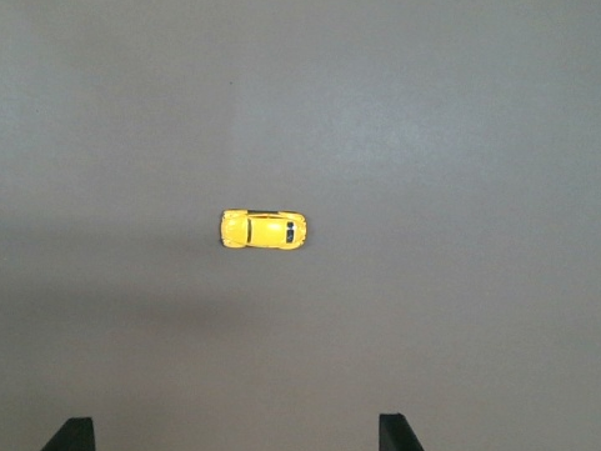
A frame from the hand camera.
(1) In this picture, how far from the camera is the car, in cm?
Solution: Approximately 57.8cm.
